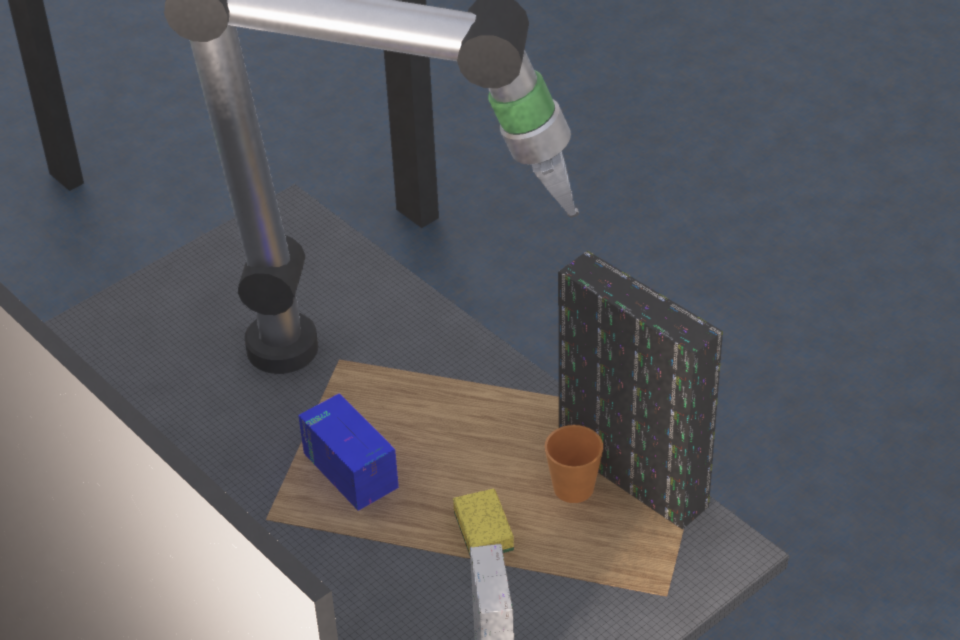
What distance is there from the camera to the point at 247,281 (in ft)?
8.31

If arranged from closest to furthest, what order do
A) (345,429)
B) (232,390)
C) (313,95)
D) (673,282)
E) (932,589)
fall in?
(345,429) < (232,390) < (932,589) < (673,282) < (313,95)

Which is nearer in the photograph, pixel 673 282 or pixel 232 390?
pixel 232 390

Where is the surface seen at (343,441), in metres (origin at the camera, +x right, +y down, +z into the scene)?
(-0.177, 0.157, 2.439)

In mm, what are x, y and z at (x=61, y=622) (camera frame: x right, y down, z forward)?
(-547, 395, 2463)

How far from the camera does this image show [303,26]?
2248 mm

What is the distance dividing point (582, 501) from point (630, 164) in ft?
6.40

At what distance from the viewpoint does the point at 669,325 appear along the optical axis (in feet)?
7.32

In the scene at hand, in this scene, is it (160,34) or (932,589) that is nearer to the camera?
(932,589)

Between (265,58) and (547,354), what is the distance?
1.26m

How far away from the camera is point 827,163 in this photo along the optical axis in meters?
4.28

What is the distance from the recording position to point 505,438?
253.8cm

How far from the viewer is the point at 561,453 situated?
245.9cm

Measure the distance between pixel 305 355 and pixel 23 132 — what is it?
206.3 cm

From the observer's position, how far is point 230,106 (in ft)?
7.71

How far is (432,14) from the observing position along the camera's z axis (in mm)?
2240

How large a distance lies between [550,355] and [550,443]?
1425 millimetres
